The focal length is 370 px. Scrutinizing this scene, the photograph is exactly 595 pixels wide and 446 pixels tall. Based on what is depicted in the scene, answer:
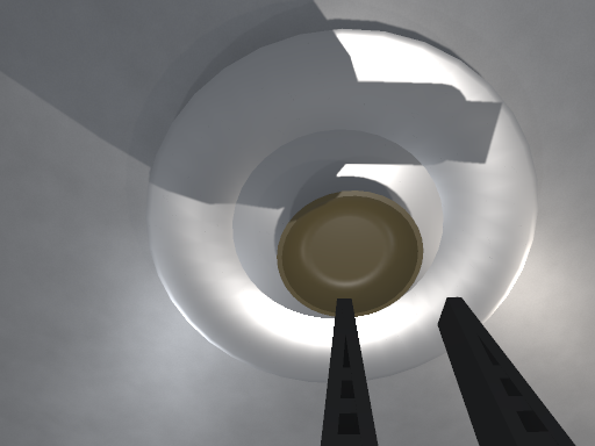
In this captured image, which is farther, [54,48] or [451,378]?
[451,378]

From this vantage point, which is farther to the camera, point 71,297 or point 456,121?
point 71,297

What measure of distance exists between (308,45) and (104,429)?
0.331 meters

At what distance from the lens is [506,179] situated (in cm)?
19.9

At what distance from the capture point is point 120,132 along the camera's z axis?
0.205 meters

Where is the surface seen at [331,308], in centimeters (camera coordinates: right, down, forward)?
(2.1, 5.3, 23.1)

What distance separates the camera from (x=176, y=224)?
0.702 feet

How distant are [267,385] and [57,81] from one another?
240mm

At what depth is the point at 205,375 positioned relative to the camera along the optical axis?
0.281 m

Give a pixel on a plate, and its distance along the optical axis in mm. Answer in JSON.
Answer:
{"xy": [318, 145], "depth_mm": 203}

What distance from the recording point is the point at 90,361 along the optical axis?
0.909ft

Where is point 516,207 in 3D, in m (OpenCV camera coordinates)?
(0.120, -0.009, 0.205)

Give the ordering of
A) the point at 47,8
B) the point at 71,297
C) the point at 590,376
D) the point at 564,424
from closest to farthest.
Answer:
the point at 47,8, the point at 71,297, the point at 590,376, the point at 564,424

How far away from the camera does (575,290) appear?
24.4 centimetres

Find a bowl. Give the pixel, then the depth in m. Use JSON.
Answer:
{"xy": [350, 252], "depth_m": 0.226}

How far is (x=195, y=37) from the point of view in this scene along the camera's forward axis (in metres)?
0.185

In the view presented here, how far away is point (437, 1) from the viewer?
17.7 centimetres

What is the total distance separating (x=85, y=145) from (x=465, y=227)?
221 mm

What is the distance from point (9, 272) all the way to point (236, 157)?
0.175 metres
